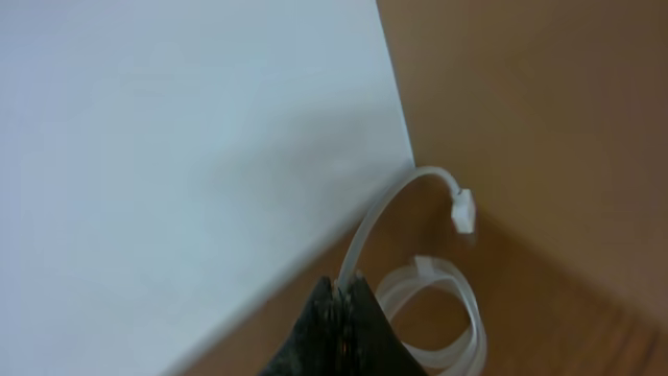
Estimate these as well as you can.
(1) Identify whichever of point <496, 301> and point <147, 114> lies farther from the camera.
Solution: Point <496, 301>
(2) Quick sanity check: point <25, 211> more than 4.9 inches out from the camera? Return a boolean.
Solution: True
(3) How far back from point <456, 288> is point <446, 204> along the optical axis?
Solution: 2.4 inches
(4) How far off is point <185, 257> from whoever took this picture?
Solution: 13.0 inches
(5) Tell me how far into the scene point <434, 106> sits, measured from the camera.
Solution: 13.9 inches
